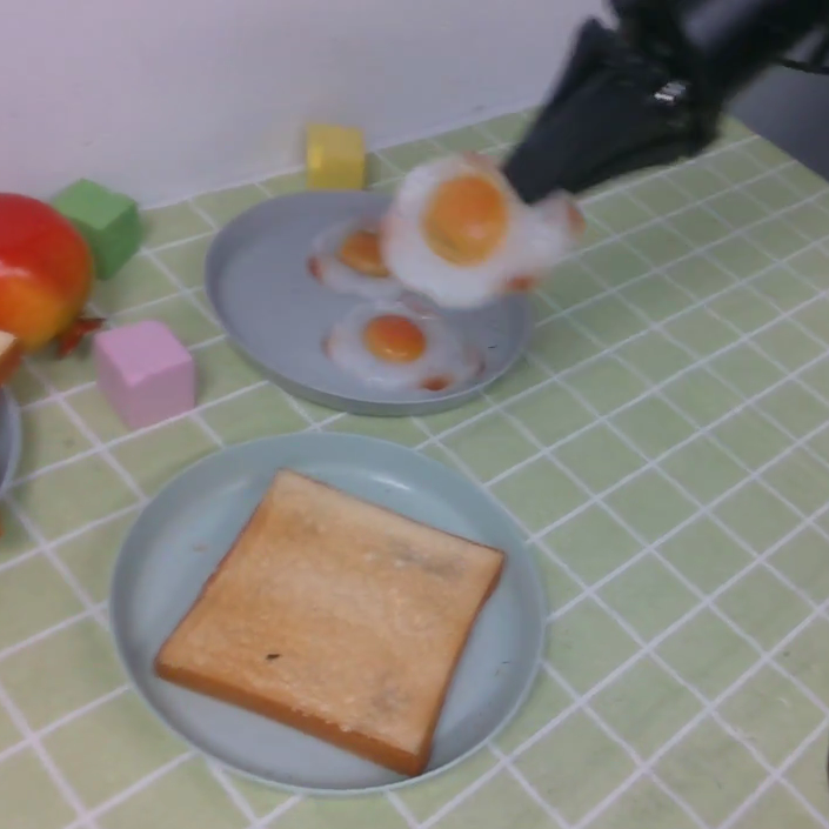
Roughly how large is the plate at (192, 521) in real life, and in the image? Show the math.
True span: about 19.7 cm
Edge pixels: (112, 589), (543, 637)
Span in pixels = sqrt((543 - 112)^2 + (637 - 589)^2) = 434 px
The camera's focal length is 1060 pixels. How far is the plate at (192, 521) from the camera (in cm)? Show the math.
Distance = focal length * true span / span in pixels = 1060 * 19.7 / 434 = 48.1 cm
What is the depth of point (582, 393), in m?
0.663
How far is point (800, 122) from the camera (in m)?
1.186
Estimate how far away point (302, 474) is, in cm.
52.5
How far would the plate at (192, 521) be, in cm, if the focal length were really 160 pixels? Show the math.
Distance = focal length * true span / span in pixels = 160 * 19.7 / 434 = 7.3 cm
